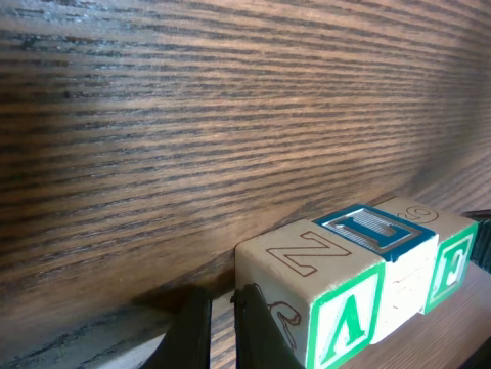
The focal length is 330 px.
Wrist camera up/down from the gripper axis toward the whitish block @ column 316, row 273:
up
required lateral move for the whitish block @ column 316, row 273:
right
